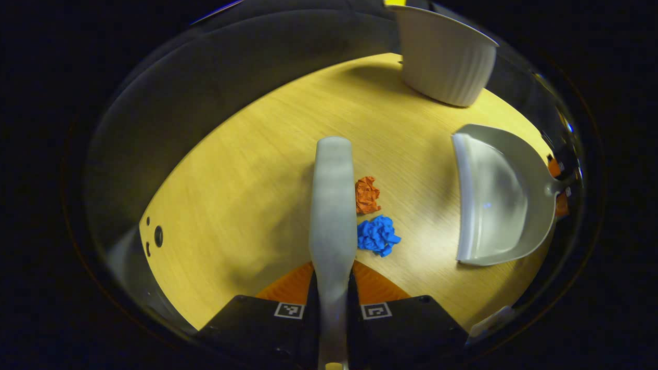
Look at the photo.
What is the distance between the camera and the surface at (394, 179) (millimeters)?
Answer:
Somewhere near 192 millimeters.
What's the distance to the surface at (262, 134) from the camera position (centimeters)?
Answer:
26.7 centimeters.
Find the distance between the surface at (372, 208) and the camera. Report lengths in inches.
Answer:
That's 6.5 inches.
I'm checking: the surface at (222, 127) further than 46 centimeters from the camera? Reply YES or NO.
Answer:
NO.
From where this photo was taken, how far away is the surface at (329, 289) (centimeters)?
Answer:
Roughly 9.3 centimeters from the viewpoint.
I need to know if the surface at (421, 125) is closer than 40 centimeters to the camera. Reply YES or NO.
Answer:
YES.
